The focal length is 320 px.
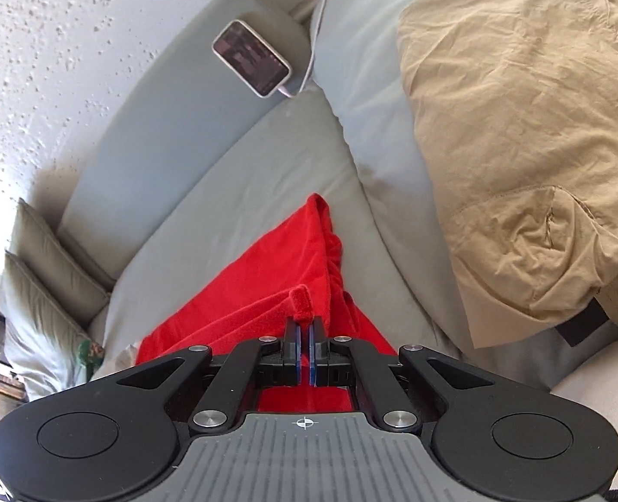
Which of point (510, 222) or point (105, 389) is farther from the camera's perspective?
point (510, 222)

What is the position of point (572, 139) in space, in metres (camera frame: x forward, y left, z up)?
(0.110, -0.127, 0.054)

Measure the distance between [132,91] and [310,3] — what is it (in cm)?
44.0

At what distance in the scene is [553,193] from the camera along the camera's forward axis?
11.5cm

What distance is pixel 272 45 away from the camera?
49.6 cm

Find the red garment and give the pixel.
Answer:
[275, 282]

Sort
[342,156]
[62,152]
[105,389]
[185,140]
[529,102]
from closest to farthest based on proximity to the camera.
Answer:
[105,389] < [529,102] < [342,156] < [185,140] < [62,152]

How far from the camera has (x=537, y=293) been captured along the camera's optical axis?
0.112 metres

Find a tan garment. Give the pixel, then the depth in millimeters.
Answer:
(517, 153), 130 millimeters

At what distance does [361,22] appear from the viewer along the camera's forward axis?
0.332 m

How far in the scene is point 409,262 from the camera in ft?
0.811

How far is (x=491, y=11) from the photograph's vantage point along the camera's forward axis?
153 mm

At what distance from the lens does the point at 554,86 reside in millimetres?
117

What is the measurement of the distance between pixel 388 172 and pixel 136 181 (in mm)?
651

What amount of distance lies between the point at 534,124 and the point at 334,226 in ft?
0.749

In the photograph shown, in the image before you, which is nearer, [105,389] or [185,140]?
[105,389]

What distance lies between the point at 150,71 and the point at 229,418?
71.9 cm

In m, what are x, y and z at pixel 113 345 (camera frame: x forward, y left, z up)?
(0.644, 0.466, -0.225)

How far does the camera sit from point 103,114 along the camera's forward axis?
2.205 feet
